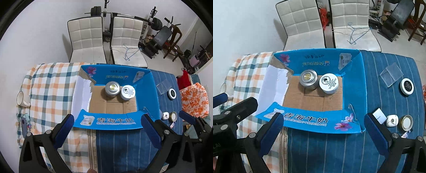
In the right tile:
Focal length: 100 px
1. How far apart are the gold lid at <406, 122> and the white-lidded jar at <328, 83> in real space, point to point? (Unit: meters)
0.352
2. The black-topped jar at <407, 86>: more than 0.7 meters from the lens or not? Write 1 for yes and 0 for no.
0
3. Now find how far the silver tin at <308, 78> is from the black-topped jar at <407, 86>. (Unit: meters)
0.414
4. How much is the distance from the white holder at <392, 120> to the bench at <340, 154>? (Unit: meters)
0.226
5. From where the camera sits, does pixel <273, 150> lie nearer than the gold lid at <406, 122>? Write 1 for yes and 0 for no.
0
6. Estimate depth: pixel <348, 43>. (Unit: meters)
0.831
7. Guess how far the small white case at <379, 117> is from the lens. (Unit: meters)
0.300
